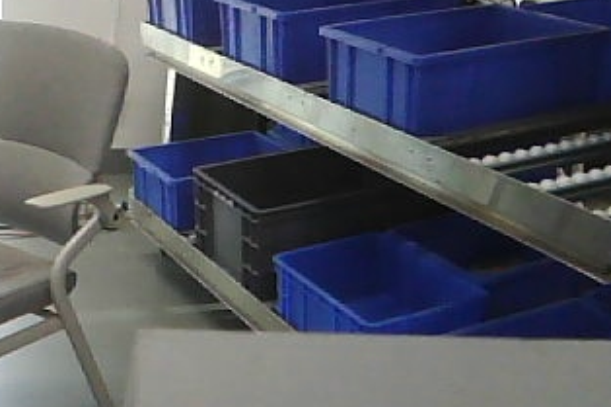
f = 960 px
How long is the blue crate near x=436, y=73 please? 53.1 centimeters.
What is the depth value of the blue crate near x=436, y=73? 175.5 centimeters.
